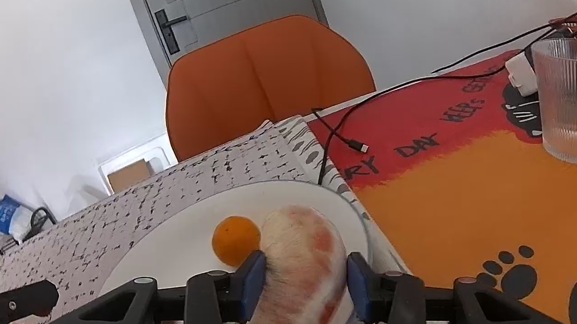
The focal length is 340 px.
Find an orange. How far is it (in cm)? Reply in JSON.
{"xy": [236, 237], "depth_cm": 23.7}
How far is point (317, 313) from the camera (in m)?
0.118
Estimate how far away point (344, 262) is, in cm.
13.0
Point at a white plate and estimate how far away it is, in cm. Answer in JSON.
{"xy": [176, 251], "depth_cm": 26.6}
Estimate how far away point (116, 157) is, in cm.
159.4
